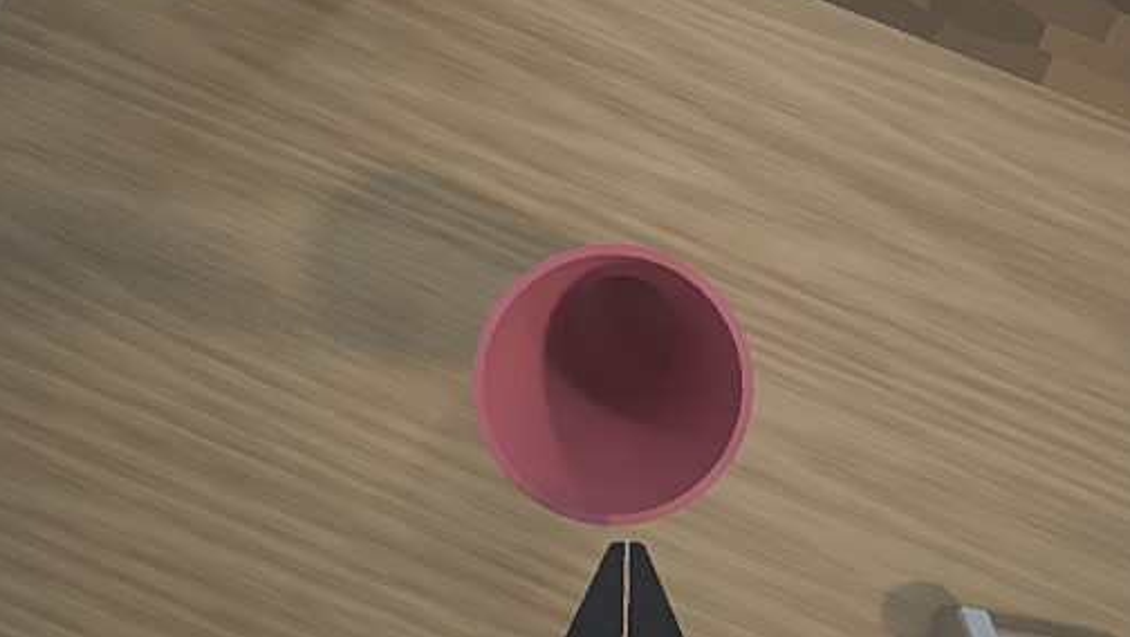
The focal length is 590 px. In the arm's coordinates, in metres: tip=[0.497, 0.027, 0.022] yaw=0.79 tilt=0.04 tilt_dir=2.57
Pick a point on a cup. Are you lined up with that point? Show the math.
Cup: at (613, 384)
Where the gripper would land: (631, 424)
Error right in the picture ≈ -0.008 m
Error up in the picture ≈ 0.018 m
Picture right, in the arm's axes = (cos(yaw), sin(yaw)) = (cos(0.79), sin(0.79)) = (0.704, 0.710)
Picture up, in the arm's axes = (-sin(yaw), cos(yaw)) = (-0.710, 0.704)
Move = error right · picture right + error up · picture up = -0.008 · (0.704, 0.710) + 0.018 · (-0.710, 0.704) = (-0.018, 0.007) m
Target = tip + move = (0.497, 0.027) + (-0.018, 0.007) = (0.479, 0.034) m
Length of the move = √((-0.018)² + 0.007²) = 0.019 m
Lined up (within 0.02 m)? 0.019 < 0.02, so yes
